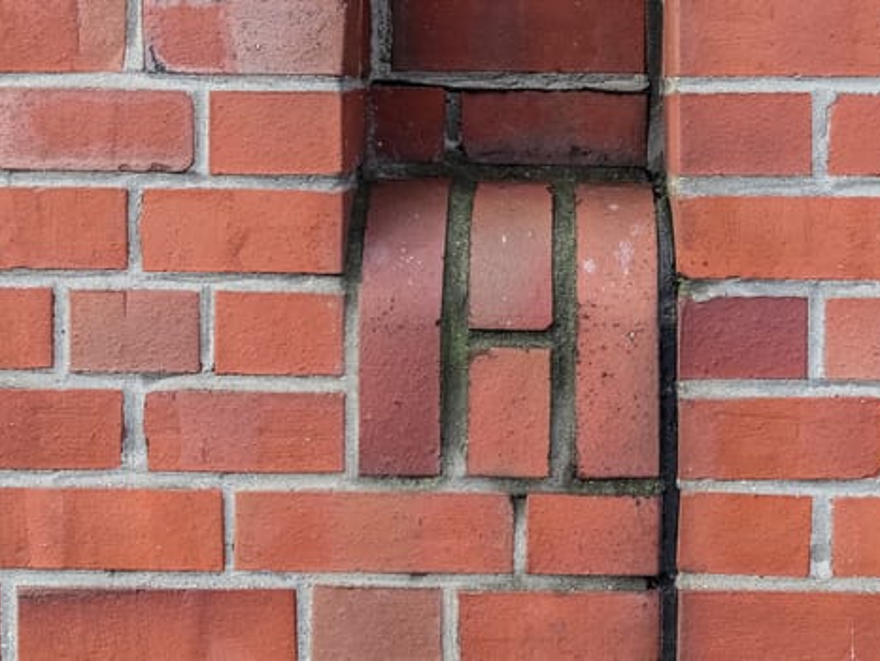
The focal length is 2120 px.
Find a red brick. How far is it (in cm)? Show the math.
Position in the image: (403, 329)
Endpoints: (395, 473), (406, 182)
Size in pixels = √((406 - 395)² + (473 - 182)²) = 291 px
Actual size ≈ 24.5 cm
Depth = focal length × actual size / size in pixels = 2120 × 24.5 / 291 = 178.5 cm
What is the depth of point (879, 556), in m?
1.797
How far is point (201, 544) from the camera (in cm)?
180.4
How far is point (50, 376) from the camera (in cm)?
180.1
